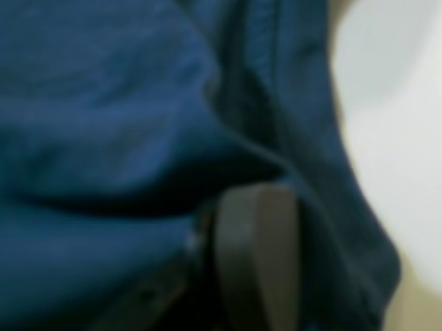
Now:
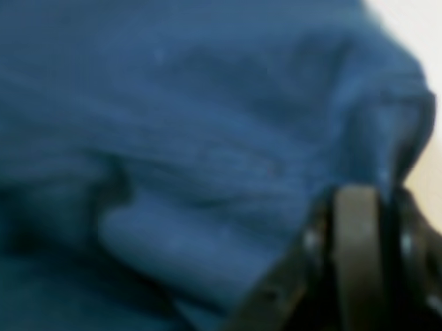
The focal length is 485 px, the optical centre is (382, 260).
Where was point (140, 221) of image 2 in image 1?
out of view
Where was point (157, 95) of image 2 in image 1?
out of view
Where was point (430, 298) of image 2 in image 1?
on the gripper
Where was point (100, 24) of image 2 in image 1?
out of view
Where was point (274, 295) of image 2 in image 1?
on the gripper
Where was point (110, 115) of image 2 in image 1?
out of view
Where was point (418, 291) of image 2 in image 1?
on the gripper
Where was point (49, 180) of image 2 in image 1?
out of view
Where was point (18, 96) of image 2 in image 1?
out of view
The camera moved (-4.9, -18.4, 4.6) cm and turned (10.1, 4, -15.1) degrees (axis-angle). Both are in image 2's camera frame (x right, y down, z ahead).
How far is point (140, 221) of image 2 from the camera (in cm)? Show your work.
In image 1: out of view, so can't triangulate
Depth ≈ 14.4 cm
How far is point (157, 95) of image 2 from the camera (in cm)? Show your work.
In image 1: out of view, so can't triangulate
Depth ≈ 15.8 cm
